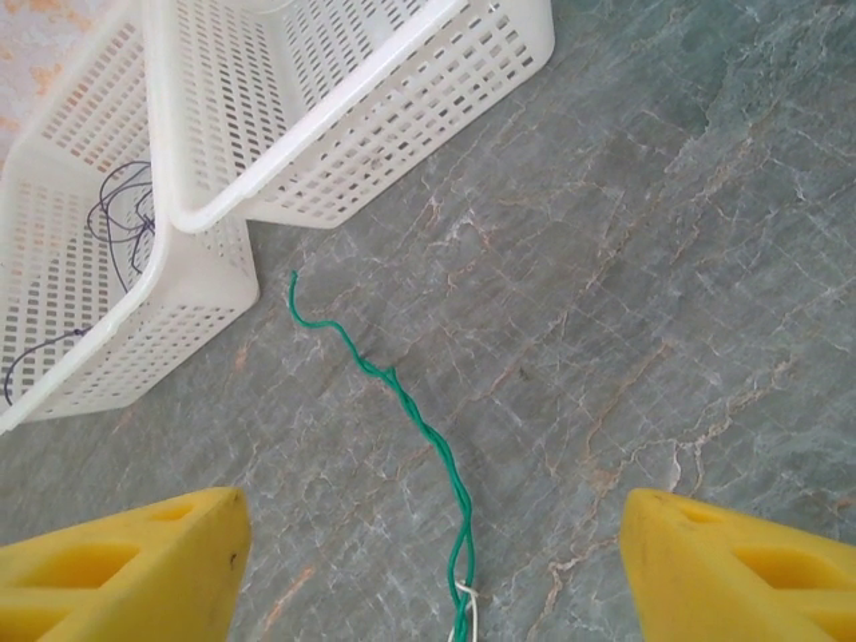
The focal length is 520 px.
How far must the end effector move forward until its tips are level with the white basket @ <292, 107>?
~15.7 inches
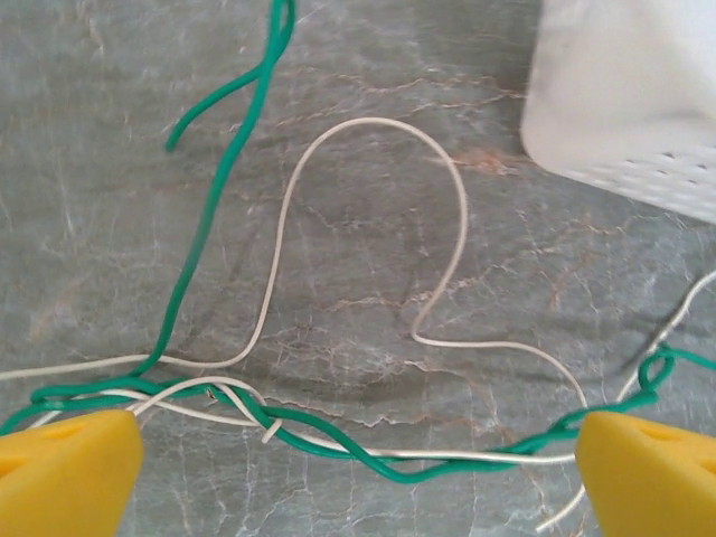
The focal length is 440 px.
How far must the end effector move forward until its tips are level with the white basket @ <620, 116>?
~1.8 inches
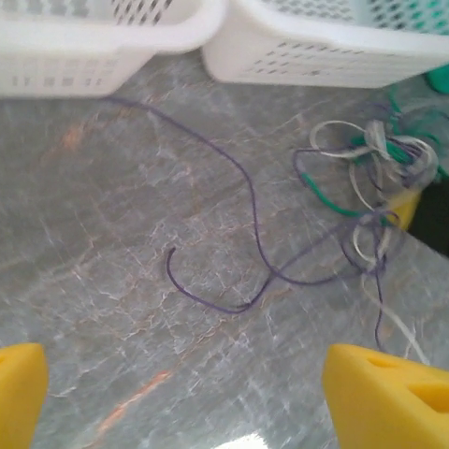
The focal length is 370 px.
How far must the end effector move forward until its tips are level with the white basket @ <308, 42>?
~6.3 inches
